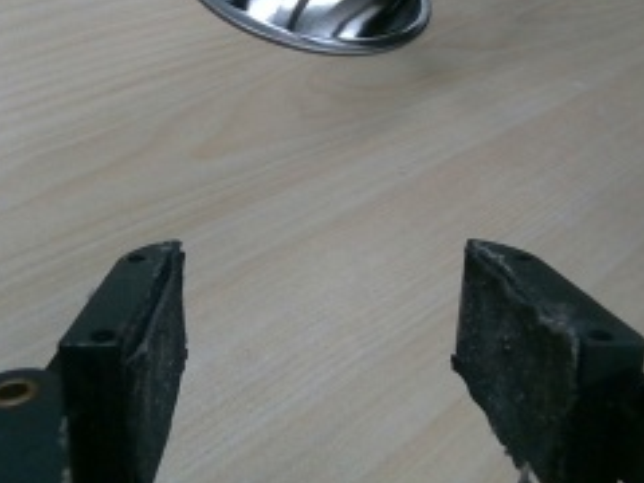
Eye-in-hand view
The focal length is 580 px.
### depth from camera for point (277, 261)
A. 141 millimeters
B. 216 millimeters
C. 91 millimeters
B

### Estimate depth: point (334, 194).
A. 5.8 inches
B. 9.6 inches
B

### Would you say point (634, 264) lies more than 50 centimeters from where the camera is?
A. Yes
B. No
B

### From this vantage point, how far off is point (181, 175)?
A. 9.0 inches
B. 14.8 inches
A

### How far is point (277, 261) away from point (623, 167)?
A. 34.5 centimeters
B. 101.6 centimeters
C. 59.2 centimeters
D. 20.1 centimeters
D

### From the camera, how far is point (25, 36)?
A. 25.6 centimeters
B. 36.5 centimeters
A

